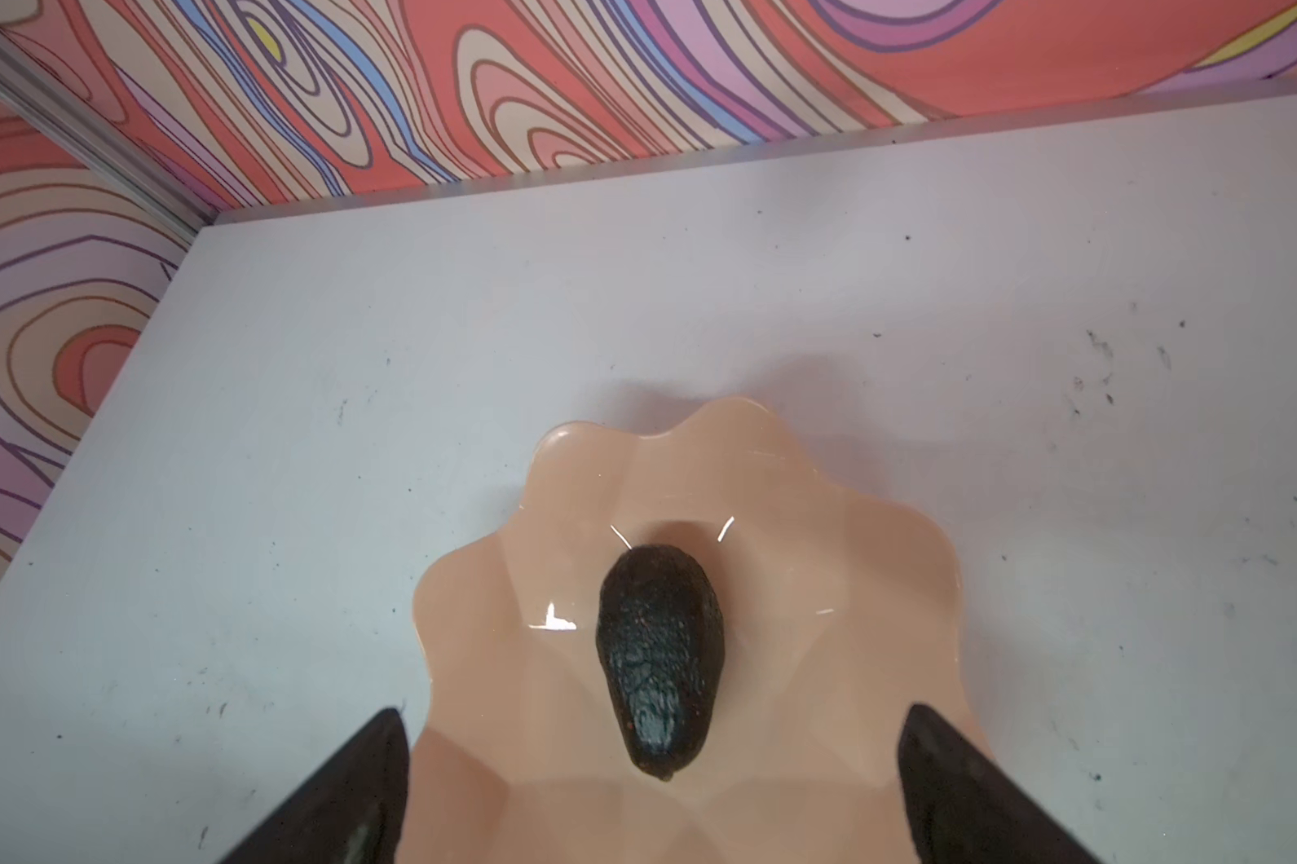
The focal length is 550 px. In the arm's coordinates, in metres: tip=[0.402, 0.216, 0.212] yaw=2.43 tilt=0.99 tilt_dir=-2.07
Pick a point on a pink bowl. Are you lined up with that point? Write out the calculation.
Pink bowl: at (867, 548)
Going straight down, the gripper lands at: (763, 736)
Offset right in the picture ≈ 0.055 m
Offset up in the picture ≈ 0.066 m
Picture right, in the arm's axes = (cos(yaw), sin(yaw)) = (cos(2.43), sin(2.43)) = (-0.757, 0.653)
Picture up, in the arm's axes = (-sin(yaw), cos(yaw)) = (-0.653, -0.757)
Move = offset right × picture right + offset up × picture up = 0.055 × (-0.757, 0.653) + 0.066 × (-0.653, -0.757) = (-0.085, -0.014) m
Goal = tip + move = (0.402, 0.216) + (-0.085, -0.014) = (0.317, 0.202) m
Distance to move = √((-0.085)² + (-0.014)²) = 0.086 m
Lined up (within 0.02 m)? 0.086 ≥ 0.02, so no
